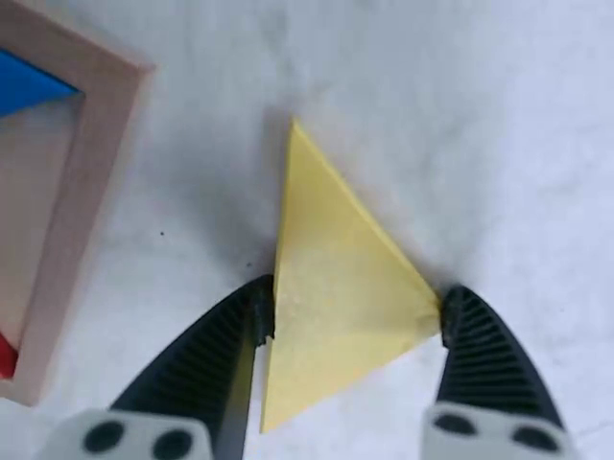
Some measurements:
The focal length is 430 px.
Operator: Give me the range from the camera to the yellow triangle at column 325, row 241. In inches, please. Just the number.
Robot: 4.6
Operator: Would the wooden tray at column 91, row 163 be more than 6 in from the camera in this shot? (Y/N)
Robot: N
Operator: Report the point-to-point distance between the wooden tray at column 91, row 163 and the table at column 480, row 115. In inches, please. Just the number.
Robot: 3.8
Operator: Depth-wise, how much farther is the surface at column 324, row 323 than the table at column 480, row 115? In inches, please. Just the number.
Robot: 0.8
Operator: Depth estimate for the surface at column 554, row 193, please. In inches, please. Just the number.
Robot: 4.5
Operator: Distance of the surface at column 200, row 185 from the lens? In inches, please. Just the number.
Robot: 4.6
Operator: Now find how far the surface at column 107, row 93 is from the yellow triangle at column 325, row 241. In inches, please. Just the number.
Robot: 2.5
